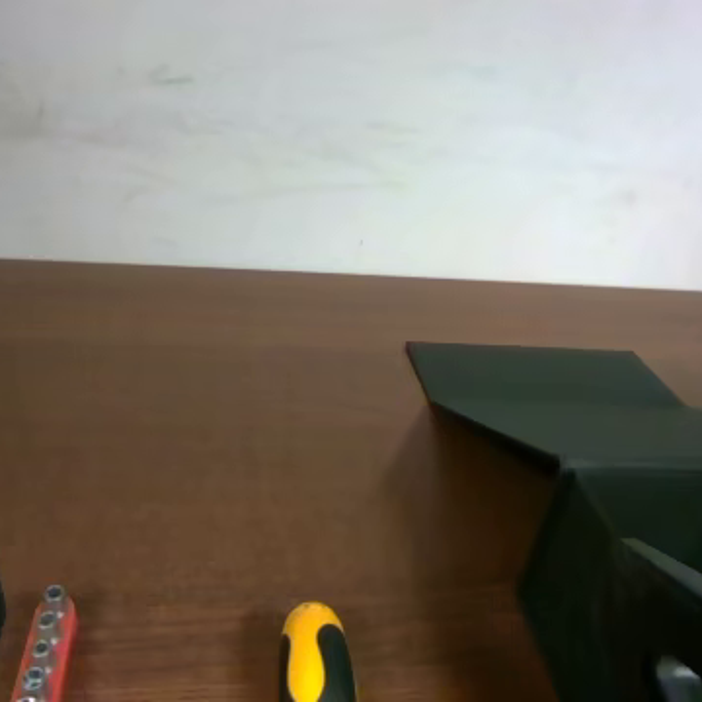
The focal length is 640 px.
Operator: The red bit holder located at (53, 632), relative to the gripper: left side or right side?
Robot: left
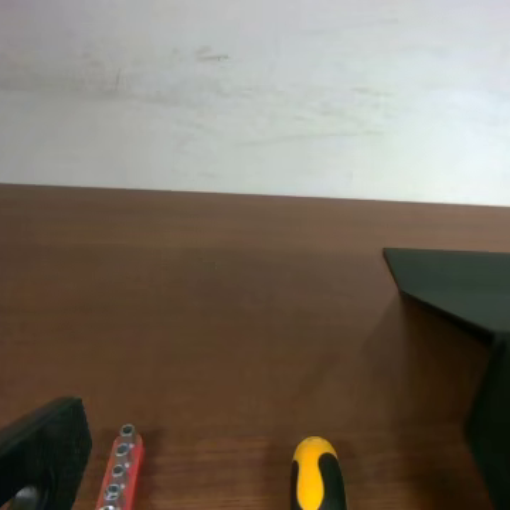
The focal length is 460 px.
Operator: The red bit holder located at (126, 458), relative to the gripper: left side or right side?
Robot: left
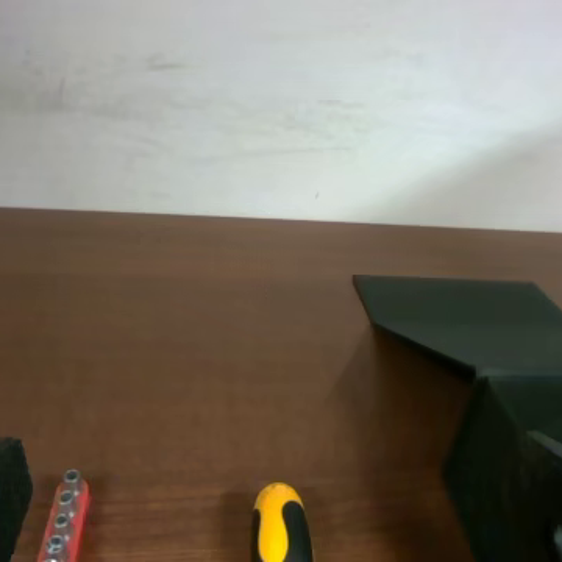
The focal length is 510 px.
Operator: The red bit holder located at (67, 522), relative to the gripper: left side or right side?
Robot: left
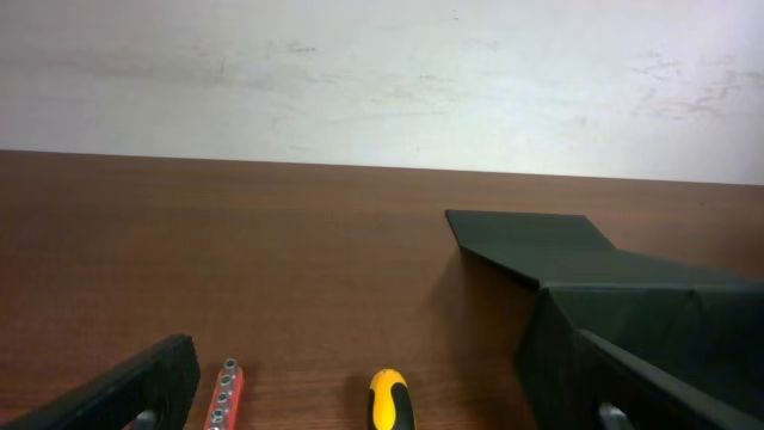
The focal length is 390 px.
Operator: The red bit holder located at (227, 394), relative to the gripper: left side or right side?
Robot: left
